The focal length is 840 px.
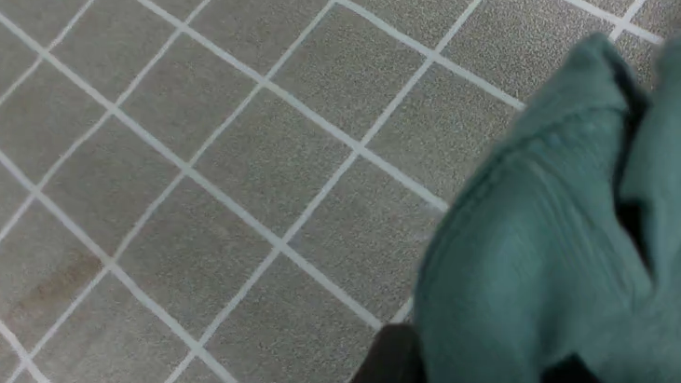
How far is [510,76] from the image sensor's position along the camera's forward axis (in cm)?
28.4

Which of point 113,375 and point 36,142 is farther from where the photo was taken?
point 36,142

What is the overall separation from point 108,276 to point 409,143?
0.123 metres

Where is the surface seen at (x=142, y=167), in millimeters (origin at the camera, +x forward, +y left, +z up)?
(339, 76, 10)

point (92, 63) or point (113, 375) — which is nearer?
point (113, 375)

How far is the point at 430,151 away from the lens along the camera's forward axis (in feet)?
0.939

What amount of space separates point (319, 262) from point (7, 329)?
0.127 meters

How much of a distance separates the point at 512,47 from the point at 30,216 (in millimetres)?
202

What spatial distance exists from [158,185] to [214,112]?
35 mm

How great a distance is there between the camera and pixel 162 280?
314 mm

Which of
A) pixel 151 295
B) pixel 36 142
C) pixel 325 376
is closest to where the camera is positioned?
pixel 325 376

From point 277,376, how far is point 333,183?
6.8 cm

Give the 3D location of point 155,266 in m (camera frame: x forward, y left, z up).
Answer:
(0.318, 0.067, -0.027)

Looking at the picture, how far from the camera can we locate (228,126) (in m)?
0.330

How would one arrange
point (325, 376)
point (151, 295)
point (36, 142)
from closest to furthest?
point (325, 376), point (151, 295), point (36, 142)

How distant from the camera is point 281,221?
11.90 inches

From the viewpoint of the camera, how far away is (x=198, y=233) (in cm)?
31.6

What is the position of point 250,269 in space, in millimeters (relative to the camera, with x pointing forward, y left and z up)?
(300, 31, -27)

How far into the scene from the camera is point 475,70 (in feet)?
0.957

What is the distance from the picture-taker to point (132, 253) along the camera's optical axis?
0.325 metres

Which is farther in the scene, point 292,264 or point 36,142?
point 36,142

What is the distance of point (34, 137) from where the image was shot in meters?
0.371
